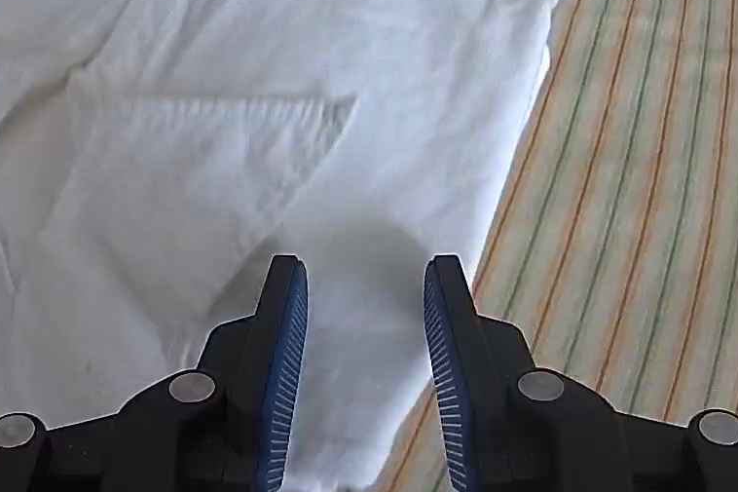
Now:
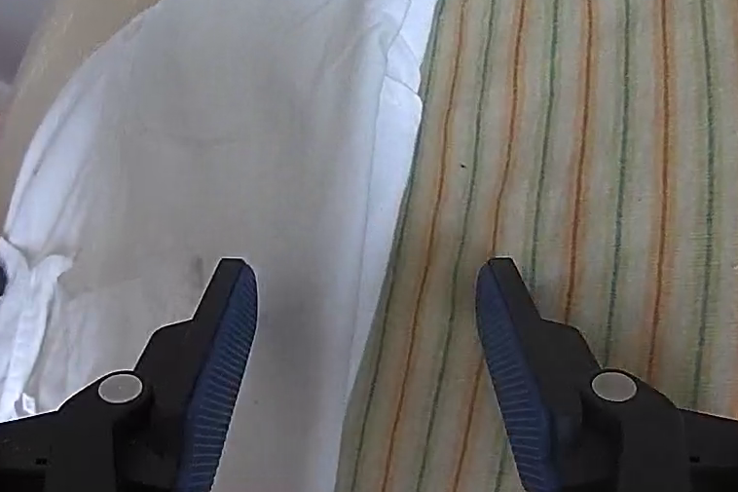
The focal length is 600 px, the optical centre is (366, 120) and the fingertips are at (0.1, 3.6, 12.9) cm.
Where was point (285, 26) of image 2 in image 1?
out of view
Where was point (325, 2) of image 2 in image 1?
out of view
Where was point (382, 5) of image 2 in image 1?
out of view
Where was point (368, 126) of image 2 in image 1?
[535, 67]
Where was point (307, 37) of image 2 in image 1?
out of view
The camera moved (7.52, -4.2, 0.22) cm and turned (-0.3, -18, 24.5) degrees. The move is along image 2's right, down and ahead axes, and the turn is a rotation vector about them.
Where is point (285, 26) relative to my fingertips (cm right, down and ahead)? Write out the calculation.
Match in image 1: out of view, so can't triangulate
Depth ≈ 17.2 cm
Right of the camera = (x - centre x) · depth / focal length = (285 - 366) · 17.2 / 600 = -2.3 cm
Down from the camera = (y - centre y) · depth / focal length = (26 - 120) · 17.2 / 600 = -2.7 cm
From the fingertips = (right, down, depth) - fingertips = (-2.3, -2.7, 17.2) - (0.1, 3.6, 12.9) = (-2.4, -6.3, 4.3) cm
Between the fingers? no
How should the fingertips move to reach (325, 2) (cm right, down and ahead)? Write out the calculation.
Match in image 1: out of view, so can't triangulate
Depth ≈ 16.6 cm
Right of the camera = (x - centre x) · depth / focal length = (325 - 366) · 16.6 / 600 = -1.1 cm
Down from the camera = (y - centre y) · depth / focal length = (2 - 120) · 16.6 / 600 = -3.3 cm
From the fingertips = (right, down, depth) - fingertips = (-1.1, -3.3, 16.6) - (0.1, 3.6, 12.9) = (-1.2, -6.9, 3.7) cm
Between the fingers? no
